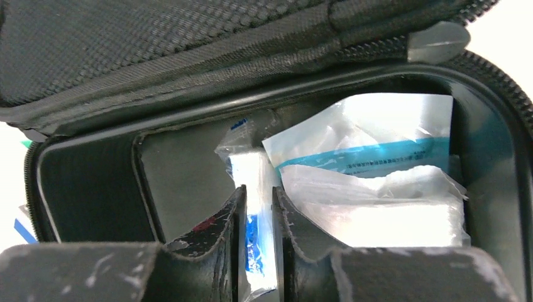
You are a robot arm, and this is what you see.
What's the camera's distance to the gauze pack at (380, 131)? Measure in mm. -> 134 mm
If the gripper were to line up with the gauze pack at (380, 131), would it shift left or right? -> right
